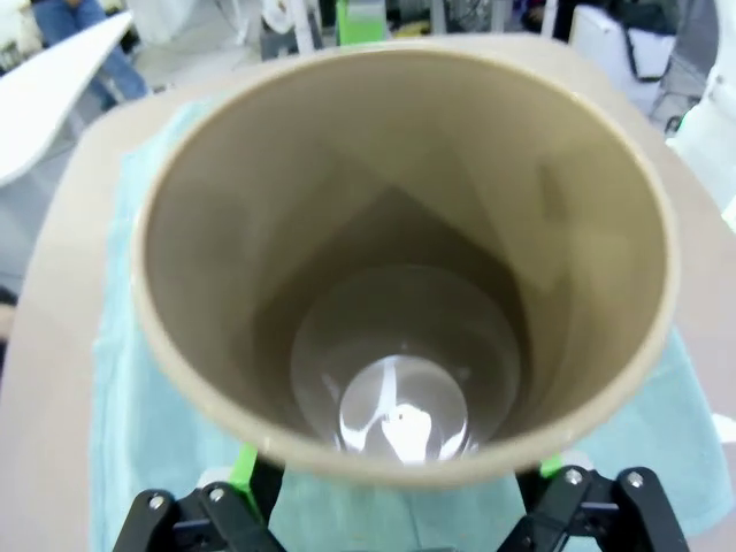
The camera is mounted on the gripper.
What's the distance to the point at (x=170, y=25) from the camera position?
(a) 2.9 meters
(b) 1.7 meters
a
Guess how far the point at (x=679, y=167) is from the lens.
(a) 0.6 meters
(b) 0.3 meters
(c) 0.1 meters
b
Give the depth of the point at (x=629, y=90) relative to the camera.
(a) 1.6 meters
(b) 2.3 meters
a
What's the distance from my viewpoint to the point at (x=150, y=38)?
(a) 5.4 meters
(b) 2.9 meters
(c) 1.5 meters
(d) 0.8 meters
b
How far from the camera would you say the point at (x=634, y=44) is?
(a) 1.4 meters
(b) 0.8 meters
(c) 2.3 meters
a
From the camera's point of view, is the point at (x=688, y=369) more than 0.1 meters away?
(a) No
(b) Yes
b
Depth reading at the point at (x=178, y=453)? No need to be exact.
0.2 meters.
